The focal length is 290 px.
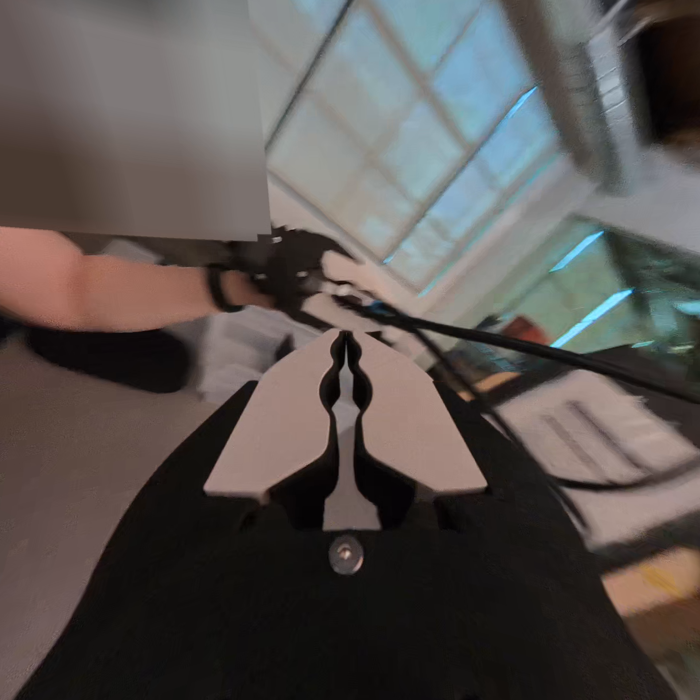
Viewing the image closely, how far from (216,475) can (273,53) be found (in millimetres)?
3008

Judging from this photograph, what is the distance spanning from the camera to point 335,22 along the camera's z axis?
6.856 feet

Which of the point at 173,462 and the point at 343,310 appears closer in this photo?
the point at 173,462

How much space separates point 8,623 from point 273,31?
303.8 centimetres

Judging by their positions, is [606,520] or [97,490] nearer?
[97,490]

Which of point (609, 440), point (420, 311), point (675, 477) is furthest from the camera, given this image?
point (420, 311)

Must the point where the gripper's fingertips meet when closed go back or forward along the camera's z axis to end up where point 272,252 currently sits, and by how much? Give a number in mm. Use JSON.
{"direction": "forward", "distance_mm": 154}

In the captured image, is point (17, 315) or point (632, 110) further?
point (632, 110)

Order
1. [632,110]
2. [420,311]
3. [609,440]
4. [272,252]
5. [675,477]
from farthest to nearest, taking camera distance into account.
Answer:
[420,311] > [632,110] > [609,440] > [675,477] > [272,252]

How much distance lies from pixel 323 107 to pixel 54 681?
3.070 metres

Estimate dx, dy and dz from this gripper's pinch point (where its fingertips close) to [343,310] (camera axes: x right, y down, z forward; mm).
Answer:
(-5, -35, 169)

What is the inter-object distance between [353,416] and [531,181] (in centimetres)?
370.0

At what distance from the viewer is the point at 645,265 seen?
3419 mm

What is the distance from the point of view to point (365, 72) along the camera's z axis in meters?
2.298

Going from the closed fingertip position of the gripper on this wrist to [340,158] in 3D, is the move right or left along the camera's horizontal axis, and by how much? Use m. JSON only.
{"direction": "left", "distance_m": 0.085}

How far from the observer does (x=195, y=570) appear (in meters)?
0.048

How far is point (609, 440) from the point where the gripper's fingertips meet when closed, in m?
0.484

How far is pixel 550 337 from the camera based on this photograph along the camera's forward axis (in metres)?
4.877

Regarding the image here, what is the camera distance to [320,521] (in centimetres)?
43.4

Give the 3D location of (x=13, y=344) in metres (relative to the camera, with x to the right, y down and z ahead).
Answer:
(-0.393, -0.007, 0.343)

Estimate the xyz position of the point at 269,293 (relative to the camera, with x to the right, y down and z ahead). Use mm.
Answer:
(-83, -58, 303)

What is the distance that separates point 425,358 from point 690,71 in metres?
3.264

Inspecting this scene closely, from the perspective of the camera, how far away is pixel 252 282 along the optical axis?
0.984 ft

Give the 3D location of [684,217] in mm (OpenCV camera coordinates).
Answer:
(2620, -1041, 2300)

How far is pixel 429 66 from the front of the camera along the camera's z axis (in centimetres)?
237.7

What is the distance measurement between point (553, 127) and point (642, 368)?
352.4cm

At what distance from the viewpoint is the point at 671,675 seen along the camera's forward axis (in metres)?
2.397
